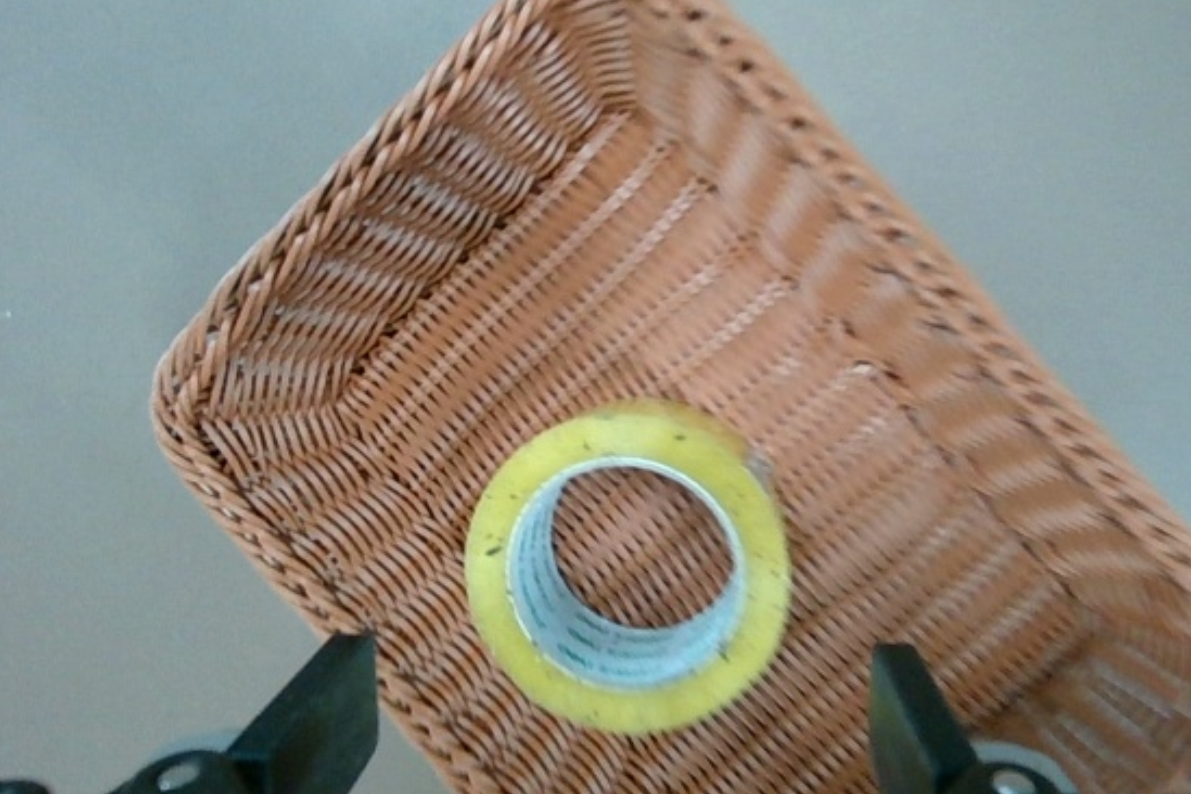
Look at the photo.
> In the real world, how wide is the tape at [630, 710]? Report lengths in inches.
4.4 in
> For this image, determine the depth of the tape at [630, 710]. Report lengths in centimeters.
29.2 cm
